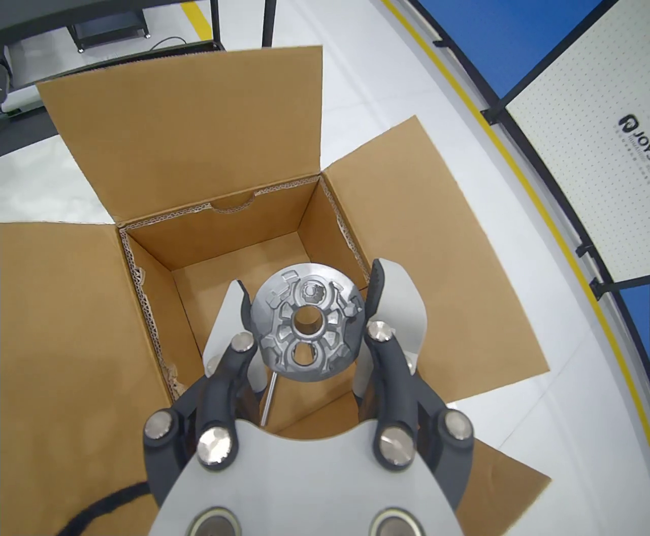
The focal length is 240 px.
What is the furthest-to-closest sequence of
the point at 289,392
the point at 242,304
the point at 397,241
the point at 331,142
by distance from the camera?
1. the point at 331,142
2. the point at 289,392
3. the point at 397,241
4. the point at 242,304

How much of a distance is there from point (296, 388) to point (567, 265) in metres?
2.12

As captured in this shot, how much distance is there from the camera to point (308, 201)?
0.35 m

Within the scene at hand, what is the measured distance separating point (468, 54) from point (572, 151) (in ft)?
3.33

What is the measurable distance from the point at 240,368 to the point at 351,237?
235 mm

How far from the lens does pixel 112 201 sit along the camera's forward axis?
212mm

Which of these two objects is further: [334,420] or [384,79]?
[384,79]

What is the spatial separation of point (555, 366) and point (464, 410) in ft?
2.34

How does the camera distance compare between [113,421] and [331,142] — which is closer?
[113,421]

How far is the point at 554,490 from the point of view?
3.748 ft

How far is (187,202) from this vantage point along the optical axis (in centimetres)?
24.7

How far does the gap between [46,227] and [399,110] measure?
1.80m

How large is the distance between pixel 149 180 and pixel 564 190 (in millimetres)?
2385

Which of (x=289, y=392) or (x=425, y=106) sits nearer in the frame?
(x=289, y=392)

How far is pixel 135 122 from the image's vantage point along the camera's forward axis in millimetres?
182

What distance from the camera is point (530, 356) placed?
0.23 meters

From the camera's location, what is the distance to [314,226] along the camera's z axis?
366 mm

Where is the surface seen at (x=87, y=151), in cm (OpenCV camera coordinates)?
(-17.7, -9.3, 17.8)

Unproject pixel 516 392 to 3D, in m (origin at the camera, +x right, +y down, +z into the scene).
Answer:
(1.051, 0.643, 1.214)

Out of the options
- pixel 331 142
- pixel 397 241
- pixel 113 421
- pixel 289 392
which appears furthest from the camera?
pixel 331 142

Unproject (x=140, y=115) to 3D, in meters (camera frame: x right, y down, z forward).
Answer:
(-0.136, -0.120, 0.180)

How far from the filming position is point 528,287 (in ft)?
4.59

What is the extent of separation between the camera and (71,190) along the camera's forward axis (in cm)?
37.6
